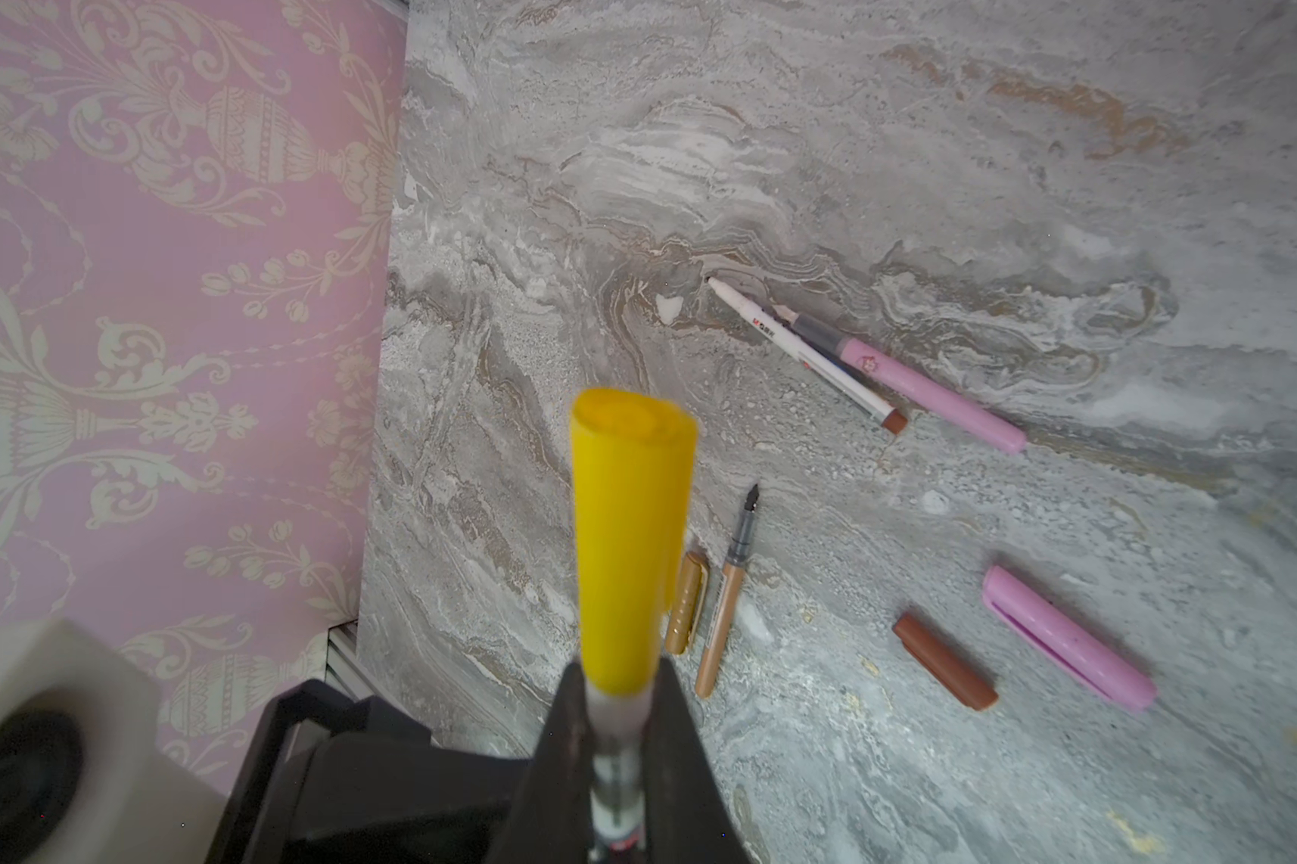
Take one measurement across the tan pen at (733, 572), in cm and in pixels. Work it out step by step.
True size ≈ 12.2 cm
Edges: (703, 698), (754, 486)
Apparent size = sqrt((754 - 703)^2 + (698 - 486)^2) = 218 px
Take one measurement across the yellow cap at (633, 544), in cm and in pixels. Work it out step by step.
True size ≈ 1.2 cm
Edges: (576, 537), (680, 550)
Apparent size = sqrt((680 - 576)^2 + (550 - 537)^2) = 105 px
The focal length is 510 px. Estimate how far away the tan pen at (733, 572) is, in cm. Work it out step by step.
Distance from the camera = focal length * true size / apparent size = 510 * 12.2 / 218 = 28.5 cm
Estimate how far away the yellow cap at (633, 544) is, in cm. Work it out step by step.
Distance from the camera = focal length * true size / apparent size = 510 * 1.2 / 105 = 5.8 cm
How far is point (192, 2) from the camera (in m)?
0.467
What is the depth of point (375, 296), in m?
0.629
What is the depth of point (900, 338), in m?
0.245
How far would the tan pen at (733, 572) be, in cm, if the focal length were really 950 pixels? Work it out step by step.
Distance from the camera = focal length * true size / apparent size = 950 * 12.2 / 218 = 53.2 cm
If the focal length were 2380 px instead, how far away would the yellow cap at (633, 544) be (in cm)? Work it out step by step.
Distance from the camera = focal length * true size / apparent size = 2380 * 1.2 / 105 = 27.2 cm
